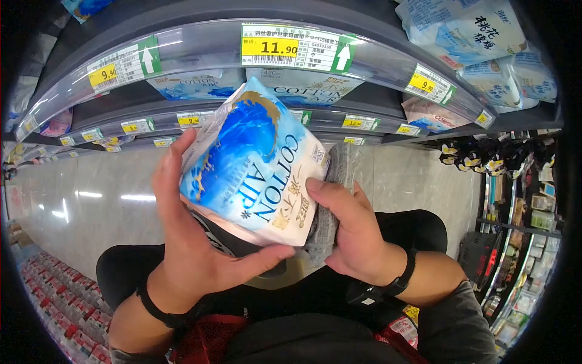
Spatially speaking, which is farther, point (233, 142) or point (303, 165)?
point (303, 165)

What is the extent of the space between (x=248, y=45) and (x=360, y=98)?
30.0 cm

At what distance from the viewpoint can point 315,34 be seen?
0.373 ft

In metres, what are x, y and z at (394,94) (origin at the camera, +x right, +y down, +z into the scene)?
(0.256, -0.188, 0.356)

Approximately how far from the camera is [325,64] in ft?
0.45

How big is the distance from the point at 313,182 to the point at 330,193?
2.1cm

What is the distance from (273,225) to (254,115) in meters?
0.09

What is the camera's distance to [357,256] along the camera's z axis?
0.16 meters

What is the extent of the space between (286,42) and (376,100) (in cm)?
31.3

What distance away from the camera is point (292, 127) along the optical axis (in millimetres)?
164

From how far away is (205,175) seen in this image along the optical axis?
0.11 meters

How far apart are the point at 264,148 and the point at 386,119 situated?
1.182 ft

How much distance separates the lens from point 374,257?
6.48 inches

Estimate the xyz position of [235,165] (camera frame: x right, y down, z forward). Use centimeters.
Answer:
(-3.4, -0.6, 12.2)

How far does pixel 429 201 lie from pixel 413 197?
207 millimetres

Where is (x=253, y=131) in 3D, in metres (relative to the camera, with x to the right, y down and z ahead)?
(-0.024, -0.032, 0.134)

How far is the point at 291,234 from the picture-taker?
0.16 meters

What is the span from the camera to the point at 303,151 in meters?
0.17

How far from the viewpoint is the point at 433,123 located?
1.076 feet
